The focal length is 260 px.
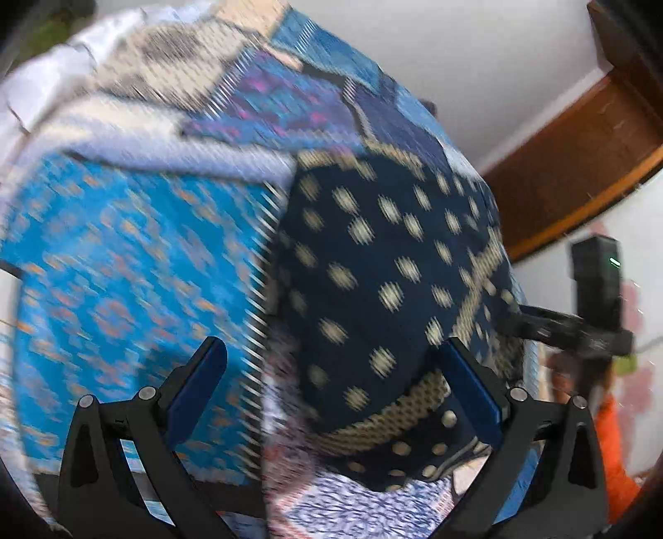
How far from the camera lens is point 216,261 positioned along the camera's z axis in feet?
0.626

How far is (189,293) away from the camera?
0.592 feet

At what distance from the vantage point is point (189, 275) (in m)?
0.183

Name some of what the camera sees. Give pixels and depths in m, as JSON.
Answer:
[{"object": "patchwork bedspread", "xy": [124, 257], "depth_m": 0.154}]

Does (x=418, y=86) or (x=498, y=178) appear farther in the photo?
(x=498, y=178)

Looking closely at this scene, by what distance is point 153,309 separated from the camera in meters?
0.163

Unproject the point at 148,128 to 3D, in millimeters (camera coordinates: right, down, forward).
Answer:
(-183, -138, 175)

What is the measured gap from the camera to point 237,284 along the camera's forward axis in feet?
0.636

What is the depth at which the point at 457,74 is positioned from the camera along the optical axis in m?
1.076

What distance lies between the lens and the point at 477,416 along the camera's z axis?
66mm

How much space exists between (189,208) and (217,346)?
138mm

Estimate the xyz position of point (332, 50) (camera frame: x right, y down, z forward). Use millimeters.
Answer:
(-1, -447, 385)

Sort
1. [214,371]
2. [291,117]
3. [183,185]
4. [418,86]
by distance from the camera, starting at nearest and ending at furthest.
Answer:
1. [214,371]
2. [183,185]
3. [291,117]
4. [418,86]

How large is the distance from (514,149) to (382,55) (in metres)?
1.420

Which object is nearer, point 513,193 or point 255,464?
point 255,464

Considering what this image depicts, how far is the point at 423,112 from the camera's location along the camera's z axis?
1.660 feet

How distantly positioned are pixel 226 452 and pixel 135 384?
8.6 centimetres

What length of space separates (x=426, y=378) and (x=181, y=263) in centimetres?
19.1
